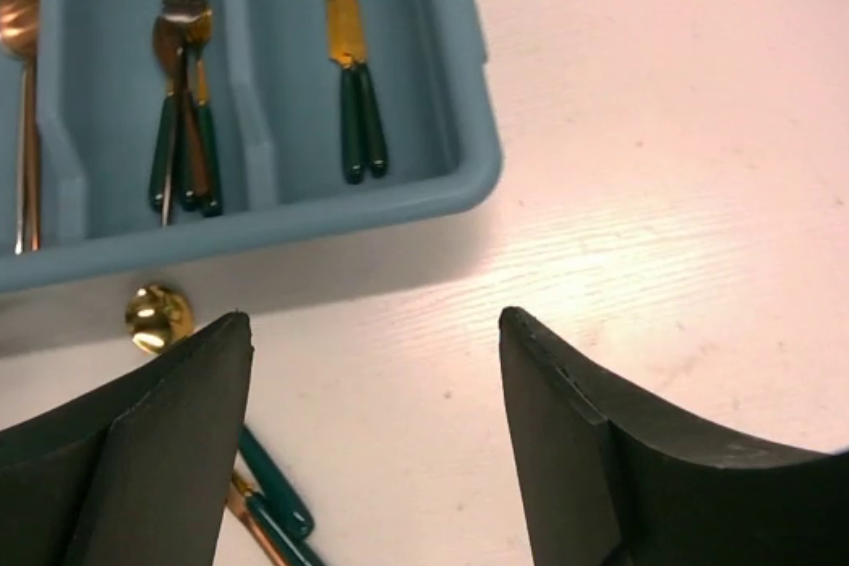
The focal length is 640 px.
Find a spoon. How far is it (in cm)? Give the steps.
Pixel: (157, 317)
Edges: (128, 333), (185, 299)
Size in pixels = sqrt((185 - 128)^2 + (333 - 299)^2) = 66 px
True size: about 3.9 cm
Distance from the camera = focal length * true size / size in pixels = 640 * 3.9 / 66 = 37.8 cm
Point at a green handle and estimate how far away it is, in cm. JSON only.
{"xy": [287, 505], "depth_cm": 36.4}
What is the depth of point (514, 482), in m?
0.366
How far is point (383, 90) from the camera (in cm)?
43.7
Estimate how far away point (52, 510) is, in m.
0.065
